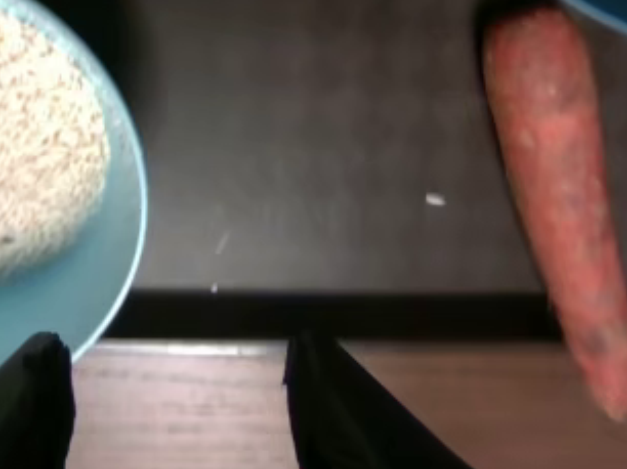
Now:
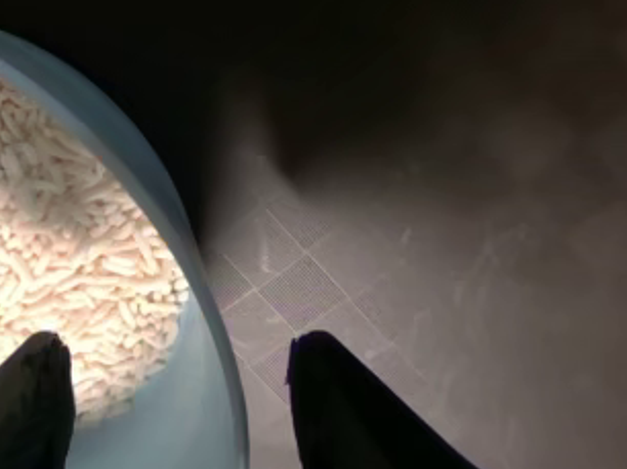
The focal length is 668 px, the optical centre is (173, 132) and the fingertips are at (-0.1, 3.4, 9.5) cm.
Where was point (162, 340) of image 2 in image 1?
[96, 189]
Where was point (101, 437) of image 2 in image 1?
[61, 261]
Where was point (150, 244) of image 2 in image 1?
[87, 123]
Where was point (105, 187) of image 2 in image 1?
[60, 87]
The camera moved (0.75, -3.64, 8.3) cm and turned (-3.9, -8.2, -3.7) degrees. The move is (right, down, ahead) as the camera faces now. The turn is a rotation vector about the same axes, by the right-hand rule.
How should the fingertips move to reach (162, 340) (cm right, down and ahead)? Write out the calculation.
Match in image 1: (96, 189)
Lens distortion: small
Corrected for the turn = (96, 189) rotated by (3.9, 8.2, 3.7) degrees = (190, 141)
Parallax in y = 141 - 340 = -199 px
Pixels from centre = 141 - 132 = 9 px
Depth = (focal length * move down - pixels from centre * move ahead) / parallax = (668 * (-3.64) - 9 * 8.3) / (-199) = (-2431.52 - 74.7) / (-199) = -2506.22 / (-199) = 12.6 cm
Right of the camera = (x - centre x) * depth / focal length = (162 - 173) * 12.6 / 668 = -0.2 cm
Down from the camera = (y - centre y) * depth / focal length = (340 - 132) * 12.6 / 668 = 3.9 cm
From the fingertips = (right, down, depth) - fingertips = (-0.2, 3.9, 12.6) - (-0.1, 3.4, 9.5) = (-0.1, 0.5, 3.1) cm
Between the fingers? no
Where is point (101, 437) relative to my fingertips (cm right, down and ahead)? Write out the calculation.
Match in image 1: (61, 261)
Lens distortion: small
Corrected for the turn = (61, 261) rotated by (3.9, 8.2, 3.7) degrees = (152, 209)
Parallax in y = 209 - 437 = -228 px
Pixels from centre = 209 - 132 = 77 px
Depth = (focal length * move down - pixels from centre * move ahead) / parallax = (668 * (-3.64) - 77 * 8.3) / (-228) = (-2431.52 - 639.1) / (-228) = -3070.62 / (-228) = 13.5 cm
Right of the camera = (x - centre x) * depth / focal length = (101 - 173) * 13.5 / 668 = -1.5 cm
Down from the camera = (y - centre y) * depth / focal length = (437 - 132) * 13.5 / 668 = 6.2 cm
From the fingertips = (right, down, depth) - fingertips = (-1.5, 6.2, 13.5) - (-0.1, 3.4, 9.5) = (-1.4, 2.8, 4.0) cm
Between the fingers? no
